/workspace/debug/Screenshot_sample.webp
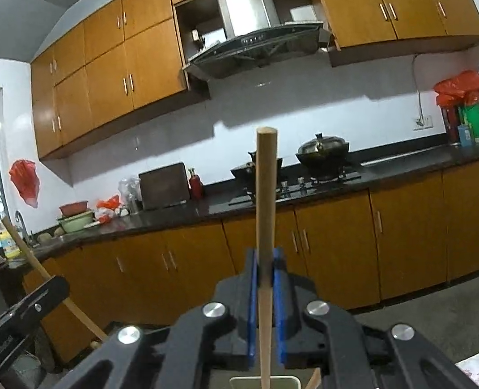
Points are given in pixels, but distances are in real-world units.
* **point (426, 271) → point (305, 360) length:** 158.2cm
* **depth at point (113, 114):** 172.3cm
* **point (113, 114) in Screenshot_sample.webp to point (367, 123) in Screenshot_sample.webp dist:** 175.9cm
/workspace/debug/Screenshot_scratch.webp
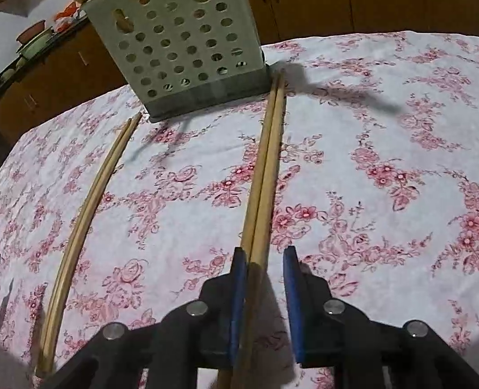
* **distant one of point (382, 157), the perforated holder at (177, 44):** the perforated holder at (177, 44)
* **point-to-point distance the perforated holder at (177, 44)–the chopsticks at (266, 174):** 13.8cm
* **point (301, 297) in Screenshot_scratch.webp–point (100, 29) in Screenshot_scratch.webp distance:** 24.9cm
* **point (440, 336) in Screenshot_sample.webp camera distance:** 91.0cm
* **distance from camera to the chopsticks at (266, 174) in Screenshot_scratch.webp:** 17.4cm
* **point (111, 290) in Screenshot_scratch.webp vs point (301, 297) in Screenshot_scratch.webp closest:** point (301, 297) in Screenshot_scratch.webp
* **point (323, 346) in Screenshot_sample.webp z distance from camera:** 6.7cm
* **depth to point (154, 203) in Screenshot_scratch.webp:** 19.5cm
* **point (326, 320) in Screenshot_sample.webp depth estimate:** 7.1cm
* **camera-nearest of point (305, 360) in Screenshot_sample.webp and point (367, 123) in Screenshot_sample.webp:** point (305, 360) in Screenshot_sample.webp
